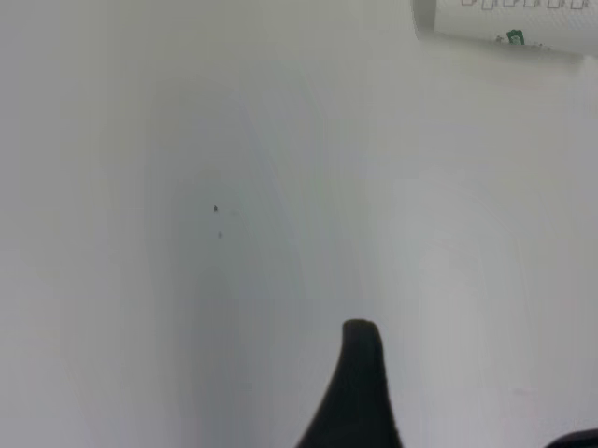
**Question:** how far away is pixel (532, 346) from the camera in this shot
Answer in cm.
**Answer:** ~43.6 cm.

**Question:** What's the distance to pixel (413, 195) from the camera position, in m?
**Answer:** ~0.450 m.

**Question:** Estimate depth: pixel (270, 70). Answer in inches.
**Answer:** ~18.3 in.

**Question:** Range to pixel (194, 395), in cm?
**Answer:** ~44.5 cm.

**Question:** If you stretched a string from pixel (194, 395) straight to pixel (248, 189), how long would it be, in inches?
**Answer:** ~6.6 in.

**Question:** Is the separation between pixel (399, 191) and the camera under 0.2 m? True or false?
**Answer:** False.

